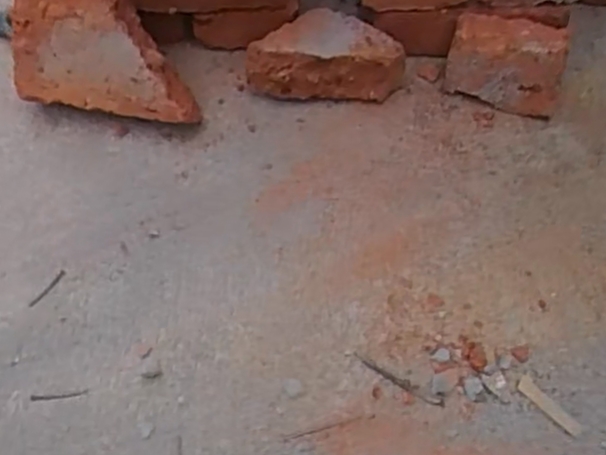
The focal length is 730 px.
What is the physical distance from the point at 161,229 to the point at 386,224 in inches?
7.30

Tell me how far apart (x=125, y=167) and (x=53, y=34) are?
12.6 centimetres

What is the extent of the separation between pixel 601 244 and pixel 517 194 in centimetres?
8.1

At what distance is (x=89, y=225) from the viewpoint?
0.601 metres

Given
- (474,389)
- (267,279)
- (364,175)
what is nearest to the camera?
(474,389)

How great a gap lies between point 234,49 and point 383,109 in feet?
0.527

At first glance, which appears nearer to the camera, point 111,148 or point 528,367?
point 528,367

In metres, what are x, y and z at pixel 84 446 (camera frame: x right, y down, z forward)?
(-0.150, 0.150, 0.506)

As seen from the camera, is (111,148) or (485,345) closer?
(485,345)

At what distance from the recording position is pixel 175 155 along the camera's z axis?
25.74 inches

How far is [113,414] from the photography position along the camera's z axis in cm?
51.8

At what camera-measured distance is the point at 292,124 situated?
675 mm

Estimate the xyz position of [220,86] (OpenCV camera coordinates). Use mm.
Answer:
(-78, -134, 699)

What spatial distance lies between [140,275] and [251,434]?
0.159m

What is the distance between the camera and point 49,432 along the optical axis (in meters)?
0.512

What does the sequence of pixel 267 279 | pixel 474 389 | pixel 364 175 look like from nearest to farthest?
pixel 474 389 → pixel 267 279 → pixel 364 175

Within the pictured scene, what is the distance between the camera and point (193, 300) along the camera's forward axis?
1.865 ft

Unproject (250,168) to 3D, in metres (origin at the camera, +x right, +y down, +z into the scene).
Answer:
(-0.046, -0.051, 0.644)

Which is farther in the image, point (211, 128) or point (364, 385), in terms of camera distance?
point (211, 128)

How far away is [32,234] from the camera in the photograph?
0.600 metres

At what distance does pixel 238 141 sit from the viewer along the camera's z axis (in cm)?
66.5

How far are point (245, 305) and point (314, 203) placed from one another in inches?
4.40

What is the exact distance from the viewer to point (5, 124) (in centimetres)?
66.3
